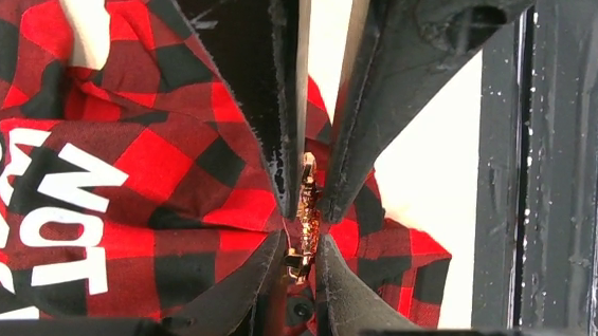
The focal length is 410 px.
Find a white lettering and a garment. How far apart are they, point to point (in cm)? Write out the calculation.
White lettering: at (37, 218), depth ≈ 21.4 cm
Garment: at (124, 194), depth ≈ 24.8 cm
Difference across the image ≈ 3.1 cm
Depth difference = 24.8 − 21.4 = 3.4 cm
Distance = √(difference across the image² + depth difference²) = √(3.1² + 3.4²) = 4.6 cm
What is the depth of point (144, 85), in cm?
28.0
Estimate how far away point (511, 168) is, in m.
0.34
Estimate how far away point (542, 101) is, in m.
0.33
